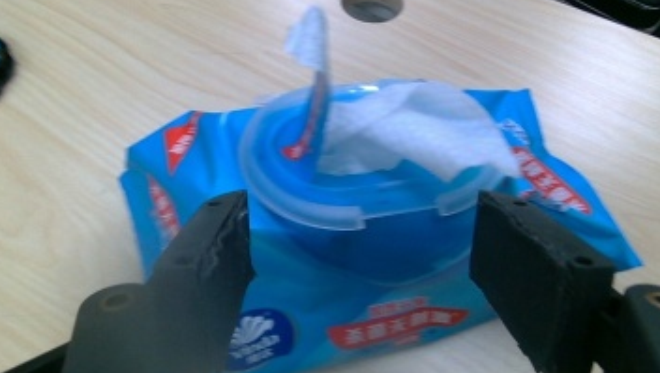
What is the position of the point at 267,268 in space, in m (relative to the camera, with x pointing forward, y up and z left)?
(0.147, -0.030, 0.023)

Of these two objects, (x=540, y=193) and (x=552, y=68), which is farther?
(x=552, y=68)

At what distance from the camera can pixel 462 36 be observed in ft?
1.008

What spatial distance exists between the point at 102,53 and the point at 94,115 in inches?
2.26

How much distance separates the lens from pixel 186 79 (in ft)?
0.918

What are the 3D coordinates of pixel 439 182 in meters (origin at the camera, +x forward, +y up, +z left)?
(0.144, 0.001, -0.039)

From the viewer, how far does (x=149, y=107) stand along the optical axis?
10.51 inches

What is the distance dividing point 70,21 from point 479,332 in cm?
35.2

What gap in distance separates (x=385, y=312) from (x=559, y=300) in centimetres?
10.7

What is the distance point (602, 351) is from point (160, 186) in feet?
0.551

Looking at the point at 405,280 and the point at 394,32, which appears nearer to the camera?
the point at 405,280

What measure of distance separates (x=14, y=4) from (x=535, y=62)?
39.8cm

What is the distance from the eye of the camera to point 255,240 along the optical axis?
0.140 metres

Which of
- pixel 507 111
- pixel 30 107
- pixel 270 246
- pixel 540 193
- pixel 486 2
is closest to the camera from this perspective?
pixel 270 246

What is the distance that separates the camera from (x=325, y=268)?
0.495ft

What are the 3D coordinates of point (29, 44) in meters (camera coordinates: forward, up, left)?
(0.295, 0.104, 0.219)

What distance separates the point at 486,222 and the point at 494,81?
0.224 metres

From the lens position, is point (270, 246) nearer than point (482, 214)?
No

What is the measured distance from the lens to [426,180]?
0.476 feet

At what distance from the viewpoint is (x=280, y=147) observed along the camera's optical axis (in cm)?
15.6

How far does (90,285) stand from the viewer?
20.8 centimetres

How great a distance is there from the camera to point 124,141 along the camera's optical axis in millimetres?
254

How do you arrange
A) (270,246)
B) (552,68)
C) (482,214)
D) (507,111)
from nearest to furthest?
(482,214) → (270,246) → (507,111) → (552,68)
